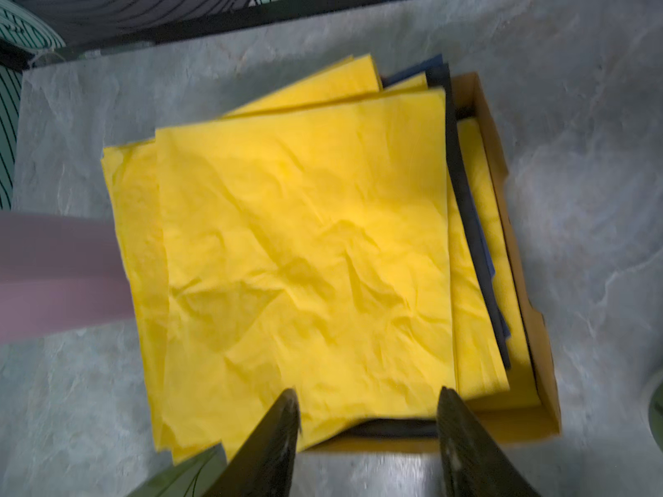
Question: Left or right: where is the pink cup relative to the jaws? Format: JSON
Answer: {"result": "left"}

